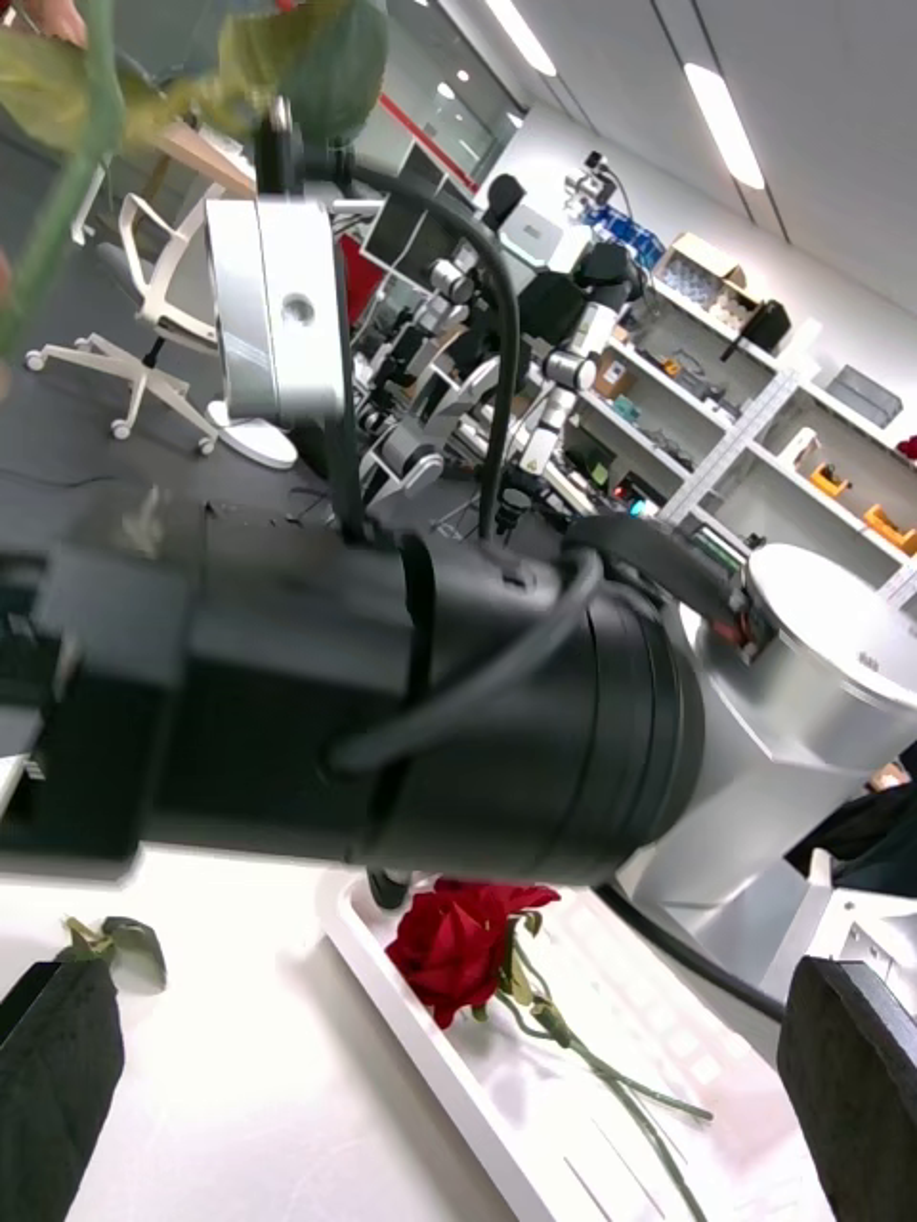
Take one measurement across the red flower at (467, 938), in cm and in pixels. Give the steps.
Physical size ~ 7.3 cm
Edges: (413, 902), (502, 962)
Size in pixels = sqrt((502 - 413)**2 + (962 - 902)**2) = 107 px
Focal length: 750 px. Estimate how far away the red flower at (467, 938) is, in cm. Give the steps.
Depth = focal length * physical size / size in pixels = 750 * 7.3 / 107 = 51.2 cm
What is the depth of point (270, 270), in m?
0.142
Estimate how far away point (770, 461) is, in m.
5.355
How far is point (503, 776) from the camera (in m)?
0.161
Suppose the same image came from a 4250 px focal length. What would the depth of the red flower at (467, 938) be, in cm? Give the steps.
Depth = focal length * physical size / size in pixels = 4250 * 7.3 / 107 = 290.0 cm
